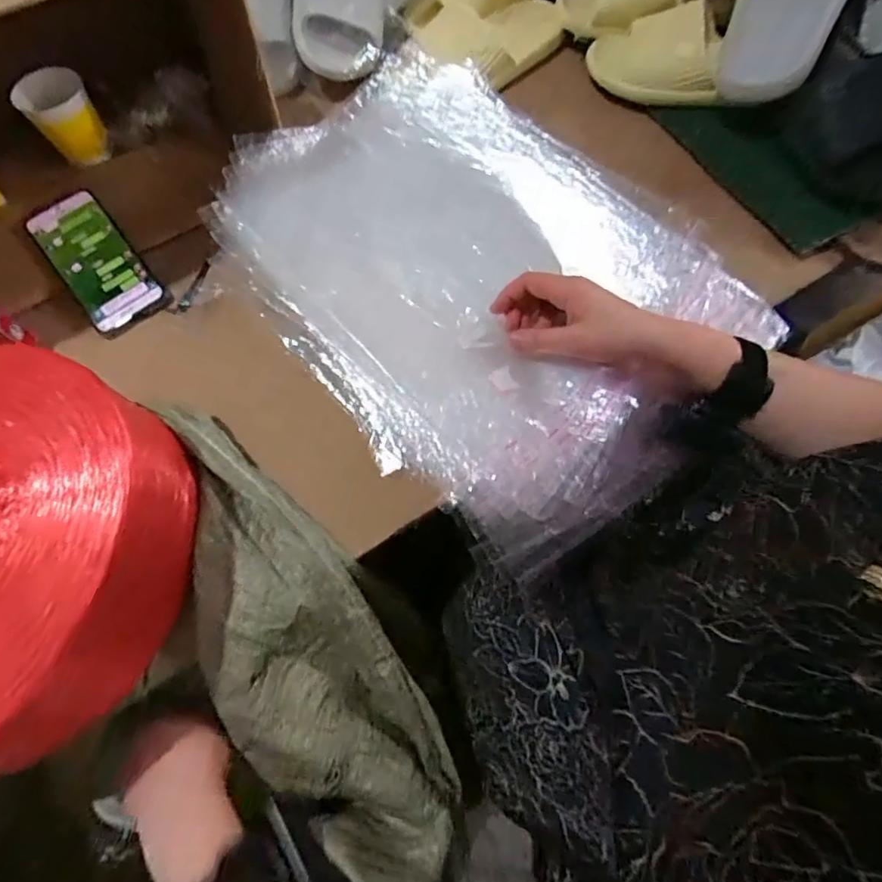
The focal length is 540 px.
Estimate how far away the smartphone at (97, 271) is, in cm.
56.2
